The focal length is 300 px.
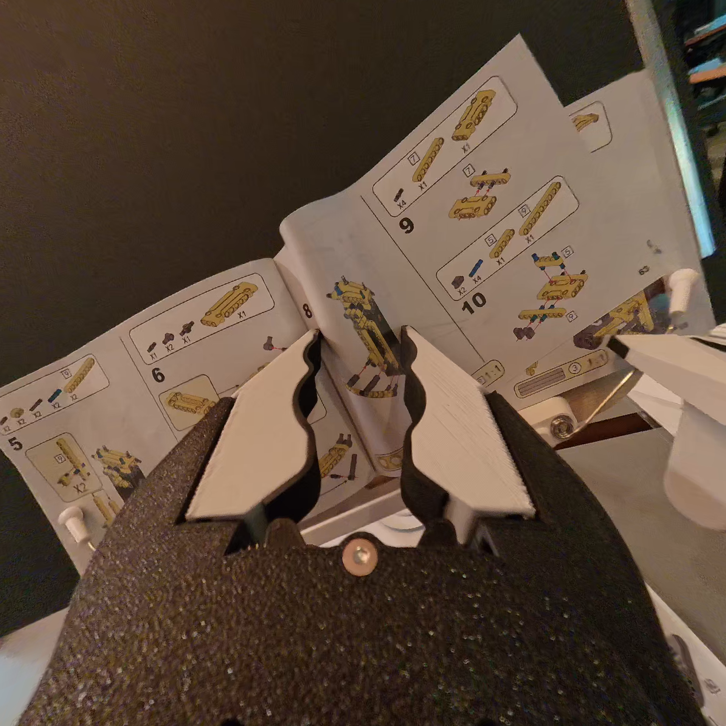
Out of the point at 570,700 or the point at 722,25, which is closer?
the point at 570,700

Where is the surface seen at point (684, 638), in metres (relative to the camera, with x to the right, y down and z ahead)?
(0.181, 0.155, 0.171)

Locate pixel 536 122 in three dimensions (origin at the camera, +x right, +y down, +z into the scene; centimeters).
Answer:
(7.3, -10.2, 12.8)

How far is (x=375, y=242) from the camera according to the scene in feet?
0.459

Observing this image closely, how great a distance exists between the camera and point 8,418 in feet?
0.546

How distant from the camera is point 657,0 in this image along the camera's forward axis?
0.127 m

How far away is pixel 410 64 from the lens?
0.413ft

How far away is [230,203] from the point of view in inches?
5.41

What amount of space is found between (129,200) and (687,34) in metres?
4.116

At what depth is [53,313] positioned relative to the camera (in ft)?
0.502

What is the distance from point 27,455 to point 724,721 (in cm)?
38.3

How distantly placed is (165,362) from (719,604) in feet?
1.103

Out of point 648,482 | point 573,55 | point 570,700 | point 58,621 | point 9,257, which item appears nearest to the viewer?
point 570,700

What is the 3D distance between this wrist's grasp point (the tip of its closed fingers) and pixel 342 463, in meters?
0.067

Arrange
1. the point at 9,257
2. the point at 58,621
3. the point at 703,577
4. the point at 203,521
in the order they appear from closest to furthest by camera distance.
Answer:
the point at 203,521, the point at 9,257, the point at 703,577, the point at 58,621

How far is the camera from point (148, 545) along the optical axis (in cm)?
5.7

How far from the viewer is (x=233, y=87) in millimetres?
130

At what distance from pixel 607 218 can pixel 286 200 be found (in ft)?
0.468

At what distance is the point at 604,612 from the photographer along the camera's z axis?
0.160 feet

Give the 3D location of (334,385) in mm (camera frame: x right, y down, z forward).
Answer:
(-14, 11, 151)

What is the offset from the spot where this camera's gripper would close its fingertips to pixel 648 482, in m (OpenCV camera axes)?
(0.221, 0.107, 0.083)

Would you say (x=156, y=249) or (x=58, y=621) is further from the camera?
(x=58, y=621)

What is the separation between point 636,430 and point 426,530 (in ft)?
1.025

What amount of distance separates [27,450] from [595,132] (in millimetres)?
321

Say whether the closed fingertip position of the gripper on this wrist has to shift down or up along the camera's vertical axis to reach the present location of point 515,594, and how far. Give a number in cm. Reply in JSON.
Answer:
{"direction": "down", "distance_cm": 5.0}

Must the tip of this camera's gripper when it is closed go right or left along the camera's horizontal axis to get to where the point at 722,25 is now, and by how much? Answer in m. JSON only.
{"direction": "right", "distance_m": 2.714}
